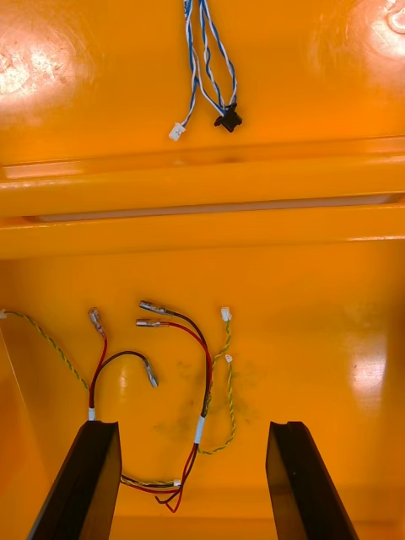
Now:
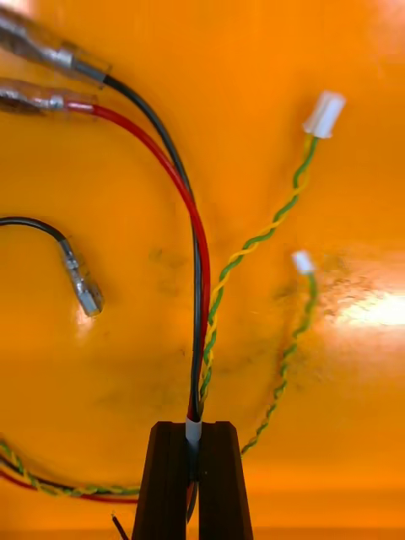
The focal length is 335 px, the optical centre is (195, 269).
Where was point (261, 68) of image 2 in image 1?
[209, 307]
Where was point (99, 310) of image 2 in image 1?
[157, 385]
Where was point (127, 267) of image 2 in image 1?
[168, 368]
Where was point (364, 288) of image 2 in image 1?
[263, 374]
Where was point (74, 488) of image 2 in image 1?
[139, 482]
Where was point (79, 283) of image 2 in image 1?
[150, 375]
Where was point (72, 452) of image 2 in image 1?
[139, 458]
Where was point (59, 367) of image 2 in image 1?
[138, 410]
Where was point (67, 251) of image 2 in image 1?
[146, 363]
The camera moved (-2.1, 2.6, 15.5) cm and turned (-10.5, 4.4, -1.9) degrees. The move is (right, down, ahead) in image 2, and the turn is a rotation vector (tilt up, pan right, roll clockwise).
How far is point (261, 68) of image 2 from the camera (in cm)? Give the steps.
Same point in image 1: (209, 307)
Lens distortion: small
Corrected for the turn = (209, 307) rotated by (10.5, -4.4, 1.9) degrees = (183, 245)
Shift in y = 245 - 68 = 177 px
Pixels from centre = 245 - 269 = -24 px
Depth = (focal length * move down - pixels from centre * move ahead) / shift = (335 * 2.6 - (-24) * 15.5) / 177 = (871 - (-372)) / 177 = 1243 / 177 = 7.0 cm
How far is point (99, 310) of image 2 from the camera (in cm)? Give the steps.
Same point in image 1: (157, 385)
Lens distortion: small
Corrected for the turn = (157, 385) rotated by (10.5, -4.4, 1.9) degrees = (130, 319)
Shift in x = 130 - 99 = 31 px
Pixels from centre = 130 - 195 = -65 px
Depth = (focal length * move right - pixels from centre * move ahead) / shift = (335 * (-2.1) - (-65) * 15.5) / 31 = (-703.5 - (-1007.5)) / 31 = 304 / 31 = 9.8 cm
